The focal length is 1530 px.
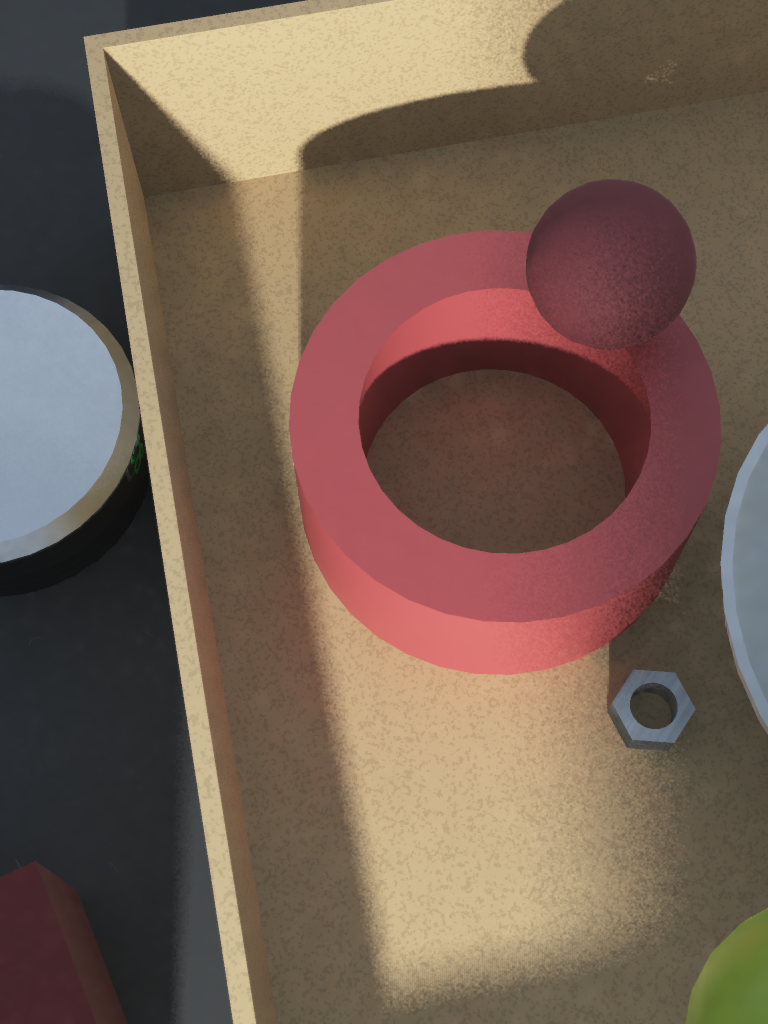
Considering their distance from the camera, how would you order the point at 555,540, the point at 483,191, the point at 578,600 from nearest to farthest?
1. the point at 578,600
2. the point at 555,540
3. the point at 483,191

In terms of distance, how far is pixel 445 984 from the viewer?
0.392 m

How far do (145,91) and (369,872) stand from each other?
8.85 inches

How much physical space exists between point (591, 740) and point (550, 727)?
1.2cm

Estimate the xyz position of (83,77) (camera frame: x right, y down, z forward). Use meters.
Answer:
(-0.098, -0.142, 0.500)

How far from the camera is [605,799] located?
409 mm

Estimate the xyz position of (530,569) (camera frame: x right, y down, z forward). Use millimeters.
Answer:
(37, 14, 383)

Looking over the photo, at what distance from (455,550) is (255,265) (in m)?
0.134

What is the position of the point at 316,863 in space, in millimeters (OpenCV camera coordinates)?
(-18, 93, 404)

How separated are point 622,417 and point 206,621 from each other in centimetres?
12.9

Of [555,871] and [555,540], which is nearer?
[555,871]

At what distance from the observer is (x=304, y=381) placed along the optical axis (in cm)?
40.2

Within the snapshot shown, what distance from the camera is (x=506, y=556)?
38.4 centimetres

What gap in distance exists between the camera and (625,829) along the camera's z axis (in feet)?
1.333

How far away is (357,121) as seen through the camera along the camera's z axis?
18.31 inches

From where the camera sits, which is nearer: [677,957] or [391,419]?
[677,957]

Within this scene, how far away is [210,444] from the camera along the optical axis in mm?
448

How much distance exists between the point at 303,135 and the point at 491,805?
208 mm

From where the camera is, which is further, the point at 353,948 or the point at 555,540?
the point at 555,540

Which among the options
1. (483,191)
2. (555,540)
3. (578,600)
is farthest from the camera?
(483,191)

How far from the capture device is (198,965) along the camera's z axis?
1.304 ft

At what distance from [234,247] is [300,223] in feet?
0.072

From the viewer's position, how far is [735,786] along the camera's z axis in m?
0.410
